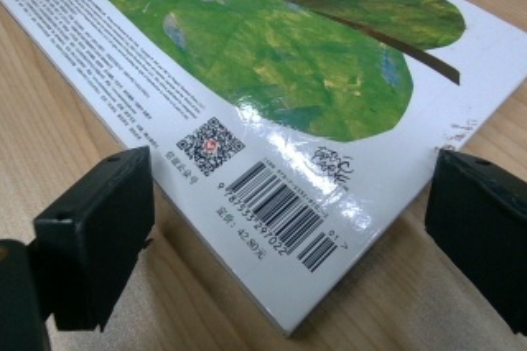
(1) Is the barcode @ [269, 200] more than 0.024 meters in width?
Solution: No
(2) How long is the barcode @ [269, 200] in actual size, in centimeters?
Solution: About 2.4 centimeters.
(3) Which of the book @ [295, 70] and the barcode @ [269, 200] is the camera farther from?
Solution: The book, I'd say.
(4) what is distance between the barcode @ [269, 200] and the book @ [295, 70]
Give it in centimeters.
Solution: About 4.5 centimeters.
